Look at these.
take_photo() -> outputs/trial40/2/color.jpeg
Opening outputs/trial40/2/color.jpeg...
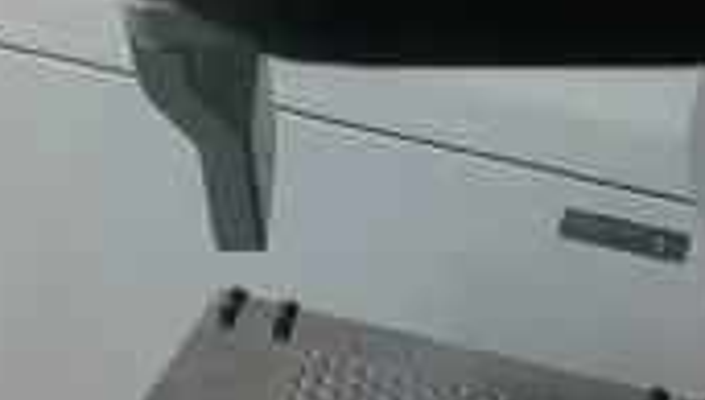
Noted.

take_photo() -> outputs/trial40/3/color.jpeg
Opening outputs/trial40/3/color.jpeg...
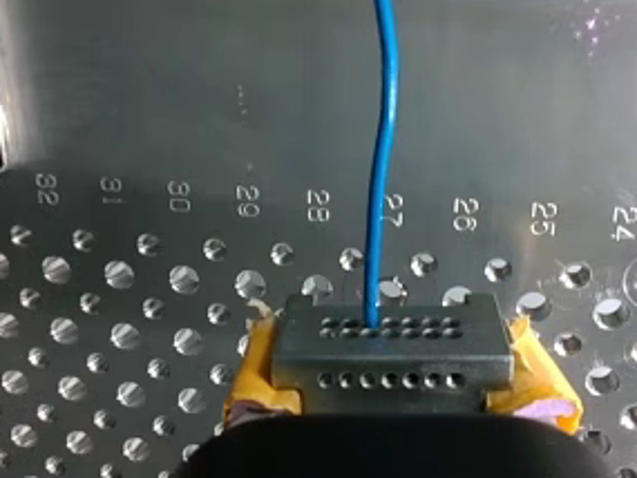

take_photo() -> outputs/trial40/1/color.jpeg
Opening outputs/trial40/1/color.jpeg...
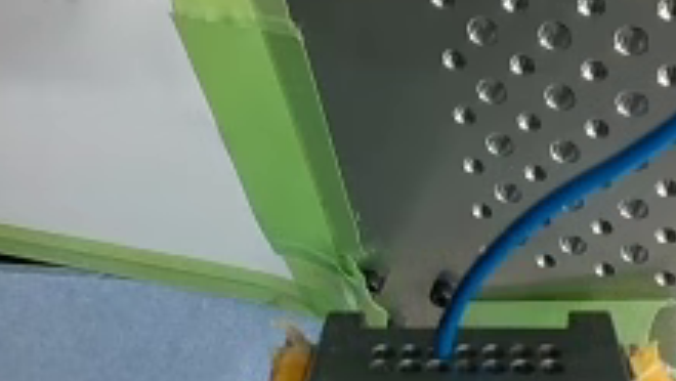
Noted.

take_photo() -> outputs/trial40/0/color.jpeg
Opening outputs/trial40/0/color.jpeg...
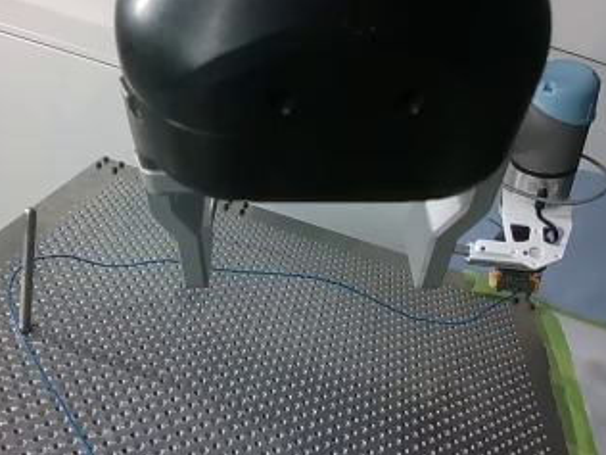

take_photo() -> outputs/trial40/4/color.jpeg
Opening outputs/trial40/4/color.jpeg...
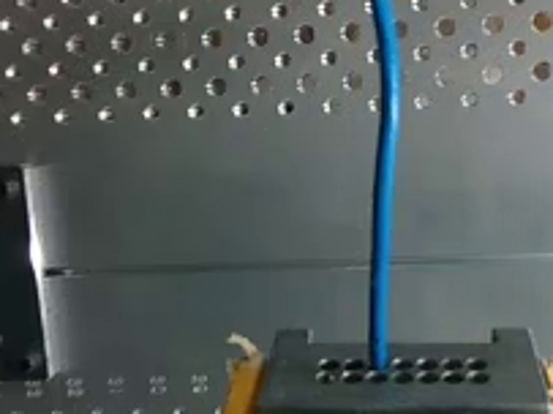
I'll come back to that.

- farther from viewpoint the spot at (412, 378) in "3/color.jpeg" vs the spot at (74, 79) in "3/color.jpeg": the spot at (74, 79) in "3/color.jpeg"
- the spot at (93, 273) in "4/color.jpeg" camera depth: 392 mm
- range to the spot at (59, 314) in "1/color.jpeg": 475 mm
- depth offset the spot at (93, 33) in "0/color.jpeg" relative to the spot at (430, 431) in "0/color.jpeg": 893 mm
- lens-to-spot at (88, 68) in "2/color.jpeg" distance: 1154 mm
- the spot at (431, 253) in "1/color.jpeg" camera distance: 332 mm
